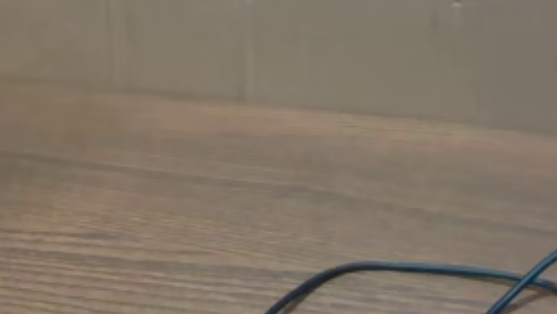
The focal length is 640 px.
Operator: Is the point at <455, 236> nearer to the camera than the point at <24, 30>, or the other way round?
Robot: the point at <455, 236>
Operator: Is the point at <518, 152> nearer to the camera than the point at <148, 246>, or the other way round?
Robot: the point at <148, 246>
Operator: Is the point at <491, 95> nearer to the camera than the point at <318, 224>, or the other way round?
Robot: the point at <318, 224>
Operator: Please determine how far apart the point at <491, 95> and the point at <518, 152> are.
Robot: 62 millimeters
